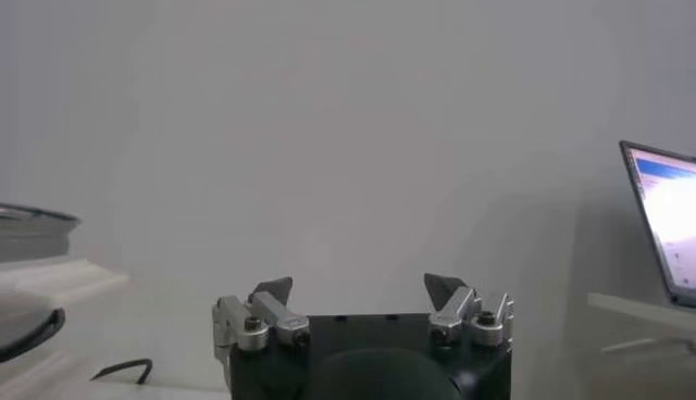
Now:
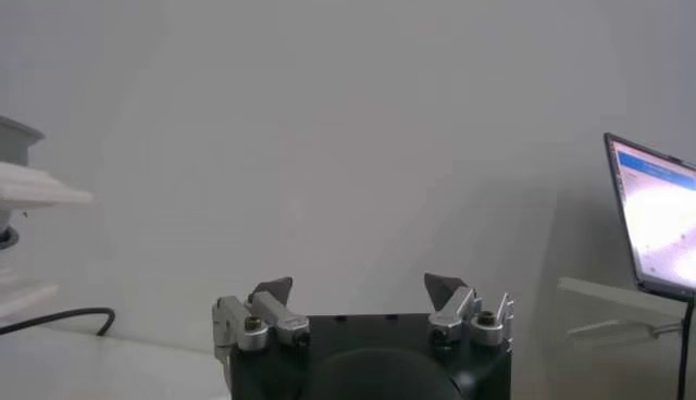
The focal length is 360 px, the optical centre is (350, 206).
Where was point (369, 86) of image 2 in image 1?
[377, 119]
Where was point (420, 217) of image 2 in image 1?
[438, 243]
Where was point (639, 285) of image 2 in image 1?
[673, 298]
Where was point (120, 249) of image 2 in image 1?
[152, 299]
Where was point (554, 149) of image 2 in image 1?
[569, 162]
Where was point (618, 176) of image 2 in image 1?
[639, 185]
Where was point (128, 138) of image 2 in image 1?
[154, 192]
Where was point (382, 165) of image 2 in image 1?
[396, 195]
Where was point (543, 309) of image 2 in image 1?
[574, 325]
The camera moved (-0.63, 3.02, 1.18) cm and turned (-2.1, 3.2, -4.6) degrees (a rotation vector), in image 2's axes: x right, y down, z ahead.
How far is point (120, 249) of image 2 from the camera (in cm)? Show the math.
Same point in image 1: (152, 299)
Lens distortion: small
Without the rotation = (152, 299) rotated by (2.1, -3.2, 4.6) degrees = (120, 271)
Disparity in y = 271 - 249 = 22 px
Pixels from centre = 271 - 206 = 65 px
Depth = (focal length * move down - pixels from centre * move ahead) / disparity = (360 * 3.02 - 65 * 1.18) / 22 = (1087.2 - 76.7) / 22 = 1010.5 / 22 = 45.9 cm
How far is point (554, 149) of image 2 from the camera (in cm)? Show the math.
Same point in image 1: (569, 162)
Lens distortion: small
Without the rotation = (569, 162) rotated by (2.1, -3.2, 4.6) degrees = (546, 167)
Disparity in y = 167 - 149 = 18 px
Pixels from centre = 167 - 206 = -39 px
Depth = (focal length * move down - pixels from centre * move ahead) / disparity = (360 * 3.02 - (-39) * 1.18) / 18 = (1087.2 - (-46.02)) / 18 = 1133.22 / 18 = 63.0 cm
